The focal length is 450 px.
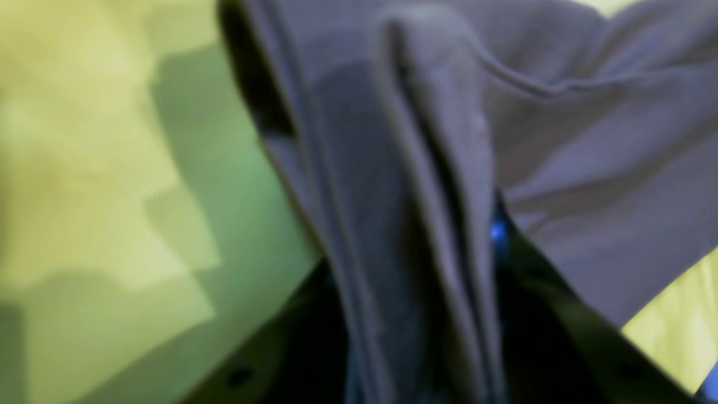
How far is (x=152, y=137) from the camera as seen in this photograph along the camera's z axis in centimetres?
10.5

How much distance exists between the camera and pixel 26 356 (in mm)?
93

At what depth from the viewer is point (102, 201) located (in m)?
0.100

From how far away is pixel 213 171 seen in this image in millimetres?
110

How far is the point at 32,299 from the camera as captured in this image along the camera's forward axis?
0.308 ft

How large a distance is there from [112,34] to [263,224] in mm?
48

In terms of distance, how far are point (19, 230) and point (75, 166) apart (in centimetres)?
1.5

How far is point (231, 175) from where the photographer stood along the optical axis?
0.112 meters

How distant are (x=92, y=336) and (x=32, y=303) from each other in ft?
0.038

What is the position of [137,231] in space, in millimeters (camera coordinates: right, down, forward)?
(-45, 7, 102)

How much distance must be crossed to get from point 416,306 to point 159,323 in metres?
0.055

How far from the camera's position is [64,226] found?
9.7cm

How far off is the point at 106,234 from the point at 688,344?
27.6 centimetres

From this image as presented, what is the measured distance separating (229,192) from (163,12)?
40 mm

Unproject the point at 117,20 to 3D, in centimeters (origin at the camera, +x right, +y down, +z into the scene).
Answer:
(-4.8, -3.6, 10.4)

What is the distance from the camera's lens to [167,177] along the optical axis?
0.106m

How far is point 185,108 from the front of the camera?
10.9 centimetres

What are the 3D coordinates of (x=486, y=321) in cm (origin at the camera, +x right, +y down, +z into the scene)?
(2.6, 2.4, 8.8)
